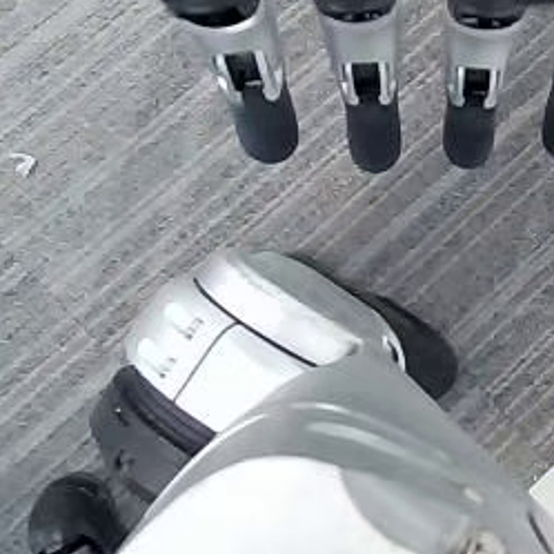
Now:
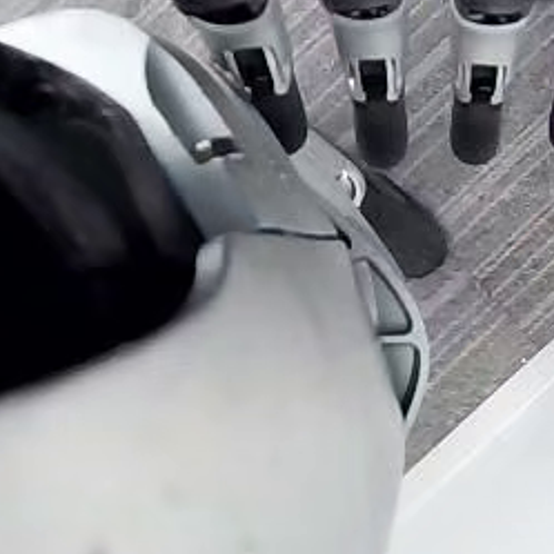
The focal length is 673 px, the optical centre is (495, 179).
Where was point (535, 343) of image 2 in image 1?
[546, 460]
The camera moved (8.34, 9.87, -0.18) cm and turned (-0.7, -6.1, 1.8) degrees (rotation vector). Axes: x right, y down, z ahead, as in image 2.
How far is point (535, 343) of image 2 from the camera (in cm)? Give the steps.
Same point in image 1: (546, 460)
Lens distortion: small
Without the rotation = (546, 460) rotated by (0.7, 6.1, -1.8) degrees = (627, 452)
Disparity in y = 452 - 343 = 109 px
Pixels from centre = 452 - 179 = 273 px
Depth = (focal length × move down - pixels from centre × move ahead) / disparity = (673 × 9.87 - 273 × (-0.18)) / 109 = (6642.51 - (-49.14)) / 109 = 6691.65 / 109 = 61.4 cm
